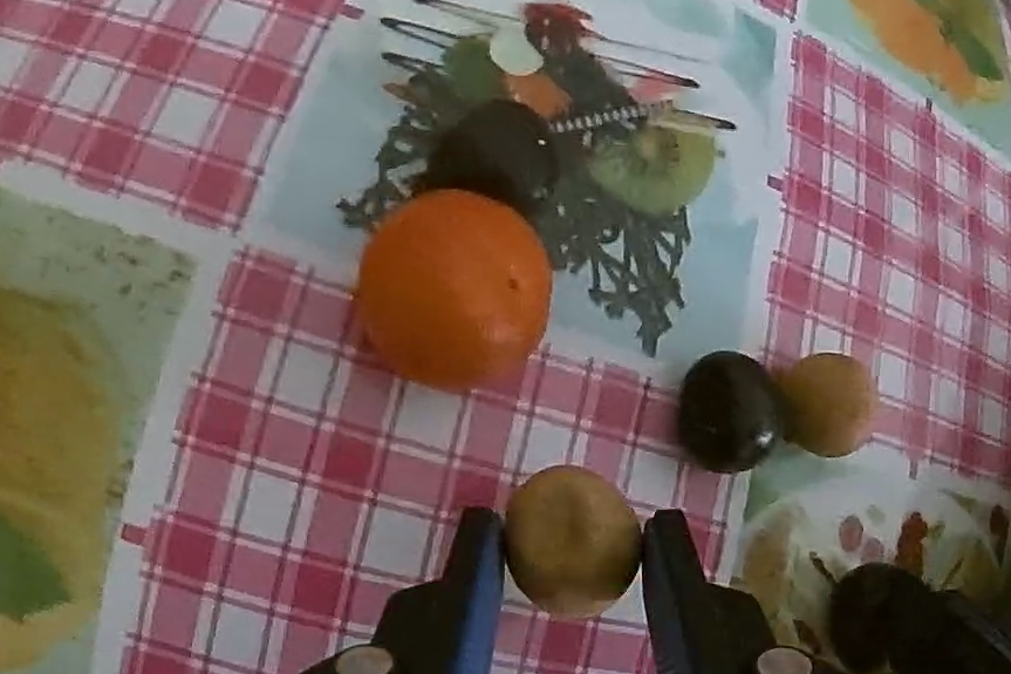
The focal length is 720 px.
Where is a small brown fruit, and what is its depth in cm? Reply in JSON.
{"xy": [574, 540], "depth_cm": 11.4}
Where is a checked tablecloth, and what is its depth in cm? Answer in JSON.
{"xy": [108, 7], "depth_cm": 12.9}
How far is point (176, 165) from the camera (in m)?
0.131
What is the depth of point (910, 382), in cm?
19.3
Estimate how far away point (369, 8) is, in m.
0.153
